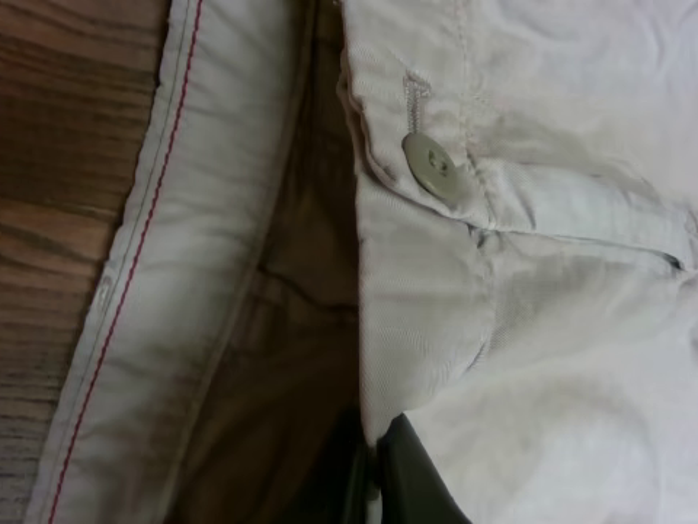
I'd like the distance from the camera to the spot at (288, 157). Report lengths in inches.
5.6 inches from the camera.
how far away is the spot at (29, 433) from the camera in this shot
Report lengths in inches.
Around 5.5 inches.
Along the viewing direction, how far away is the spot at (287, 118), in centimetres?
The depth is 14.0 centimetres.
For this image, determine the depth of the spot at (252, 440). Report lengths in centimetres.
Depth: 16.0 centimetres.
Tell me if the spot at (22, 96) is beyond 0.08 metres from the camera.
yes
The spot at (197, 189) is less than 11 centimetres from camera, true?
no
